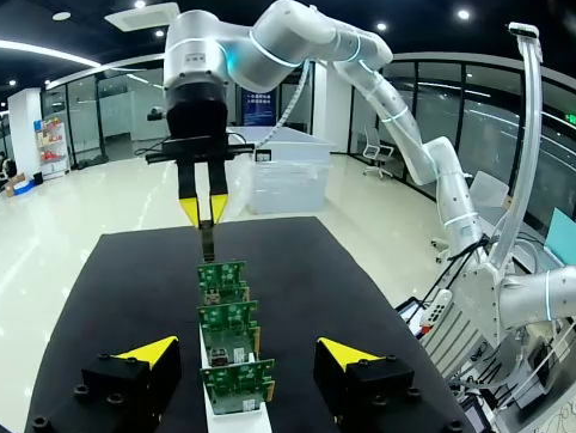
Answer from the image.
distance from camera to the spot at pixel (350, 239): 2349 mm.
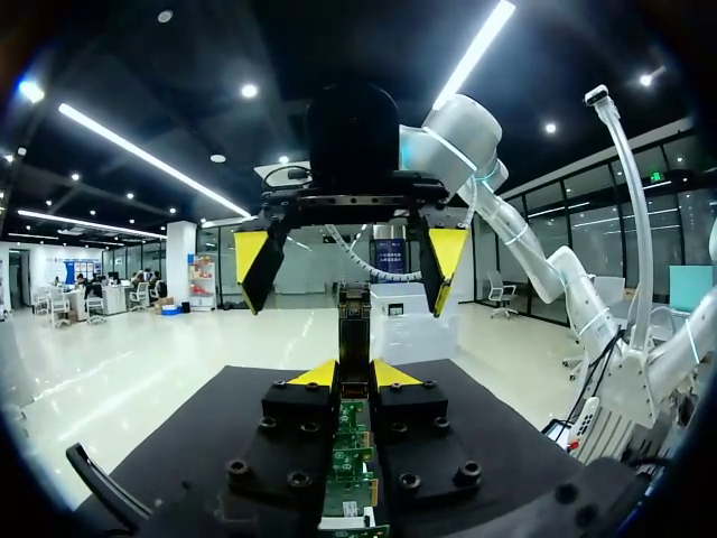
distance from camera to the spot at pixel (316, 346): 2988 mm.
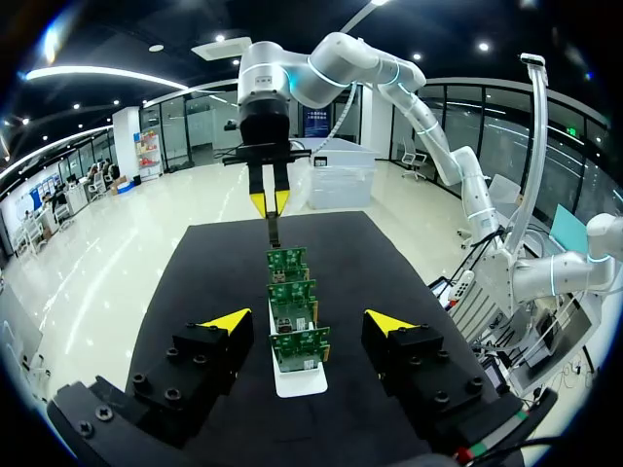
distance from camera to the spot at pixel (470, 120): 2532 mm.
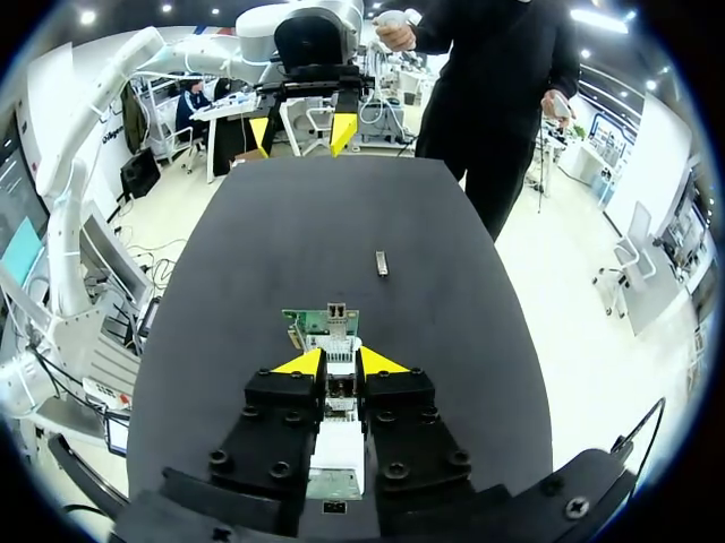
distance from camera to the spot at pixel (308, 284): 388 mm.
